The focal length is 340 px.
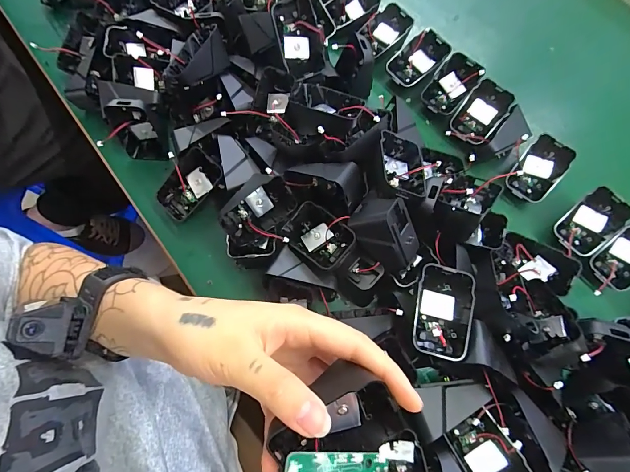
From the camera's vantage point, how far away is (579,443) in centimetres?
26.9

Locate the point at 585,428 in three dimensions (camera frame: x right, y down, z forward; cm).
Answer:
(21.6, 15.4, 27.4)

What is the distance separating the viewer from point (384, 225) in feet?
0.937

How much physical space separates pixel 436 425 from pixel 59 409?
0.261 m

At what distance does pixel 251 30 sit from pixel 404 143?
203mm

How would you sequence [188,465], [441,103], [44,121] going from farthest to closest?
[44,121] > [441,103] > [188,465]

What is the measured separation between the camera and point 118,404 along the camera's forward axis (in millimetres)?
289

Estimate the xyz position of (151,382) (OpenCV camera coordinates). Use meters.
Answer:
(-0.155, 0.139, 0.325)

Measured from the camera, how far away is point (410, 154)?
33.2 cm

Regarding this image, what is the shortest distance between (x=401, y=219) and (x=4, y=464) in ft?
0.968

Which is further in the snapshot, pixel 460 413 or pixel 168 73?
pixel 168 73

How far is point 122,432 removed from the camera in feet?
0.912

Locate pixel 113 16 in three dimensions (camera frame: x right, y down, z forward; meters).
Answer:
(-0.247, -0.270, 0.421)

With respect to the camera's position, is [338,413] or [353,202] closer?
[338,413]

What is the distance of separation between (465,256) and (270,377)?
0.223 meters

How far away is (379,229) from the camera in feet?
0.951

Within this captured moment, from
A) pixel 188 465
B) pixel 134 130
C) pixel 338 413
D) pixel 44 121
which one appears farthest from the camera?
pixel 44 121

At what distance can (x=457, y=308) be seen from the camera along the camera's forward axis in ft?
0.938

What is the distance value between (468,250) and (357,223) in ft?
0.356

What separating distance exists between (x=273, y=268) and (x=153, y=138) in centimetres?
20.4

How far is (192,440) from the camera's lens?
33.1cm

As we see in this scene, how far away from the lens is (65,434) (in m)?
0.210

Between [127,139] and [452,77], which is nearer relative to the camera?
[127,139]
